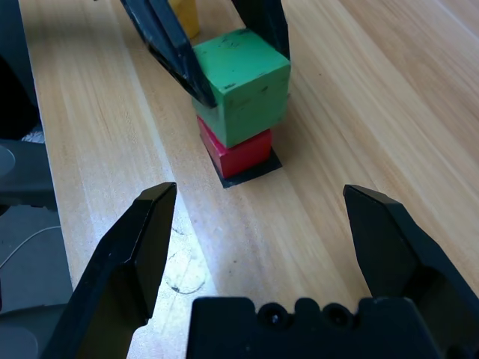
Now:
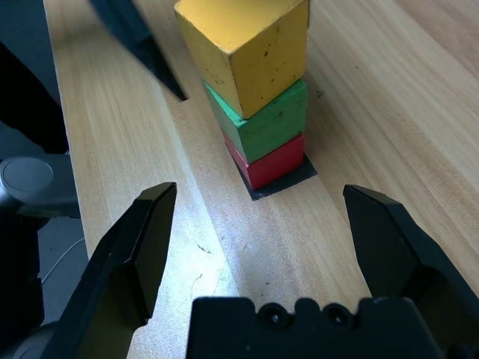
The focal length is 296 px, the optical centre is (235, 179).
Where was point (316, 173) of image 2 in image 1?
[281, 165]
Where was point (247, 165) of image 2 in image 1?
[220, 154]
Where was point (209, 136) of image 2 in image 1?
[184, 128]
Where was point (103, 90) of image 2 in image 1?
[80, 78]
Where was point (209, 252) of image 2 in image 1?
[182, 233]
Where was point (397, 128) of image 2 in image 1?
[351, 130]
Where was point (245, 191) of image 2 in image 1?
[217, 179]
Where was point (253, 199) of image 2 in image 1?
[224, 187]
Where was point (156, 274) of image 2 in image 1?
on the gripper
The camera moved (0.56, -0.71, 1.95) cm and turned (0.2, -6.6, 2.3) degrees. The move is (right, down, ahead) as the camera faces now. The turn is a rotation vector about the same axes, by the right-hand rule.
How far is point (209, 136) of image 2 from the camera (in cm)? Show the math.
Match in image 1: (184, 128)
Lens distortion: small
Without the rotation = (184, 128) rotated by (-0.2, 6.6, -2.3) degrees = (217, 131)
Disparity in x = 217 - 209 = 8 px, too small to triangulate
Depth ≈ 23.3 cm
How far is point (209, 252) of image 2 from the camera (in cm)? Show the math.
Match in image 1: (182, 233)
Lens distortion: small
Without the rotation = (182, 233) rotated by (-0.2, 6.6, -2.3) degrees = (219, 235)
Disparity in y = 235 - 252 = -17 px
Pixels from centre = 235 - 179 = 56 px
Depth = (focal length * move down - pixels from centre * move ahead) / disparity = (296 * (-0.71) - 56 * 1.95) / (-17) = (-210.16 - 109.2) / (-17) = -319.36 / (-17) = 18.8 cm
